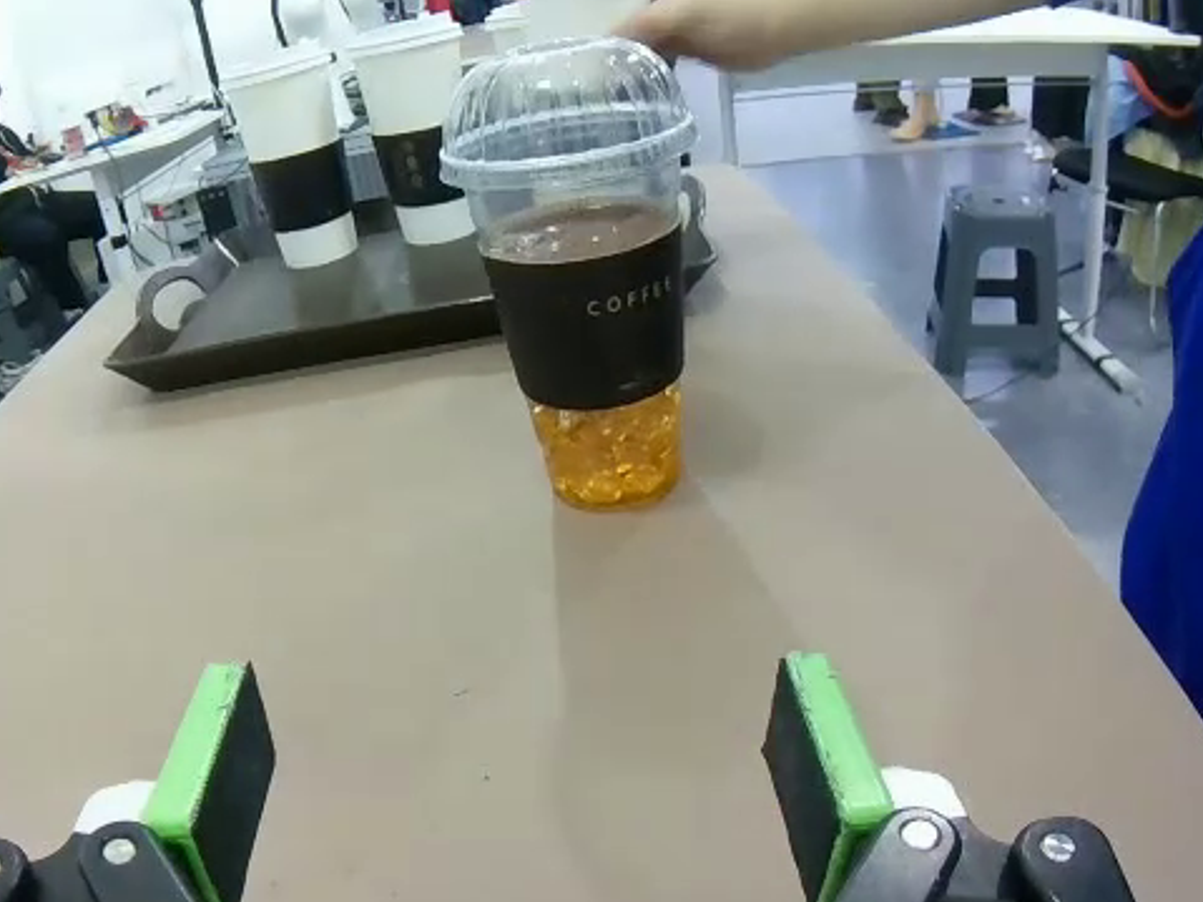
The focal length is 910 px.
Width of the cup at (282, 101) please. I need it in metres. 0.069 metres.
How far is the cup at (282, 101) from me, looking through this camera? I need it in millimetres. 626 millimetres.
